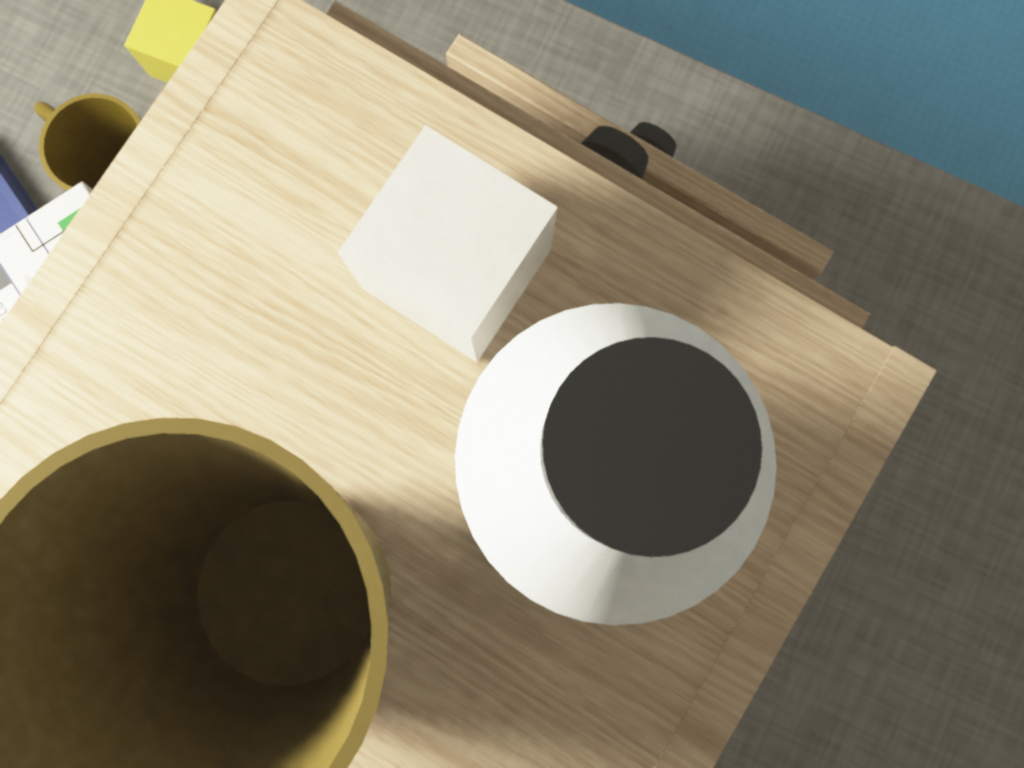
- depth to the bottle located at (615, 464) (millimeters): 126
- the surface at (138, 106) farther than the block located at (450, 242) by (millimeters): 459
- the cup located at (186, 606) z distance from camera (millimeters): 258
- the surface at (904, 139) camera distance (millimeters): 1539
